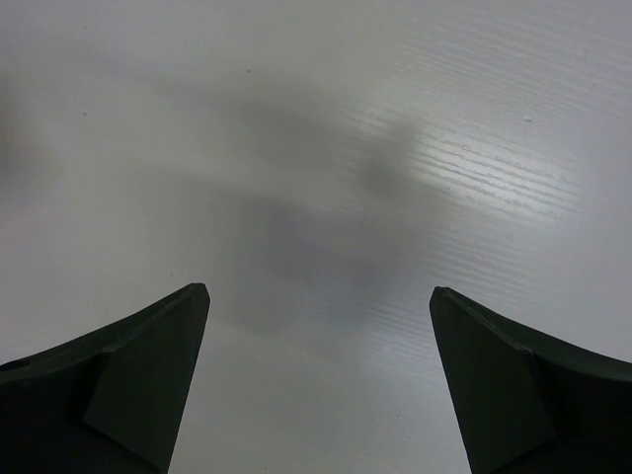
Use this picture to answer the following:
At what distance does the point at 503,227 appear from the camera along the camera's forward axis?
0.697 feet

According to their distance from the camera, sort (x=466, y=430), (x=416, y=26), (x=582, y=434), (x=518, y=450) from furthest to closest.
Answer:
1. (x=416, y=26)
2. (x=466, y=430)
3. (x=518, y=450)
4. (x=582, y=434)

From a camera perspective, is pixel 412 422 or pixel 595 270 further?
pixel 412 422

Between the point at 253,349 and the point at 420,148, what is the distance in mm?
162

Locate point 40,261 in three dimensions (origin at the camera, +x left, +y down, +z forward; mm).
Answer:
(197, 14, 268)

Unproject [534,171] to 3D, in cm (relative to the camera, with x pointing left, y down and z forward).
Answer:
(-11.2, -3.7, 20.4)

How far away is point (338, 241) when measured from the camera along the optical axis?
230 mm

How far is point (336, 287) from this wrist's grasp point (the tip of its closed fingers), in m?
0.088

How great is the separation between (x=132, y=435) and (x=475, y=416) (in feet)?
0.294

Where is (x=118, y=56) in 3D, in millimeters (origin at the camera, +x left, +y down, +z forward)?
(122, -110, 229)

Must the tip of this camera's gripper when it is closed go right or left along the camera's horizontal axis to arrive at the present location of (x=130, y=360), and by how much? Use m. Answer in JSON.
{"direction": "left", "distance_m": 0.043}

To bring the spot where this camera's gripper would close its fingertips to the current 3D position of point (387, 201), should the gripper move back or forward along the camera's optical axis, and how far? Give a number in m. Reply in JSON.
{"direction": "forward", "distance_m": 0.071}

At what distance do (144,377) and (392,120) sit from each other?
172 millimetres

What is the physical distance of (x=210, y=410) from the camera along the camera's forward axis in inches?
10.65

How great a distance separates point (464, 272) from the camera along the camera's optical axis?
0.726 ft

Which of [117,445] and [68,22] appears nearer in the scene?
[117,445]

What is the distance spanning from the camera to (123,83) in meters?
0.231

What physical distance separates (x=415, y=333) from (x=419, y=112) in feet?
0.418

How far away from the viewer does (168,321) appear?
0.371 ft

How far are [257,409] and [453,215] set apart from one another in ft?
0.594

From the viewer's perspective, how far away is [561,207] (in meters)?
0.205

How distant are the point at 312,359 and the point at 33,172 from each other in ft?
0.728

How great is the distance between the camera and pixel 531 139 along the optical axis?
0.201 metres

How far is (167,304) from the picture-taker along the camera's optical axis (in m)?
0.120

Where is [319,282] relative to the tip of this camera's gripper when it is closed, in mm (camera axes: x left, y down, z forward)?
(-1, 3, 88)

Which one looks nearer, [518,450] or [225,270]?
[518,450]

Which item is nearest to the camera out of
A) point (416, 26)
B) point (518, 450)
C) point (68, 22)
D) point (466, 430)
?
point (518, 450)
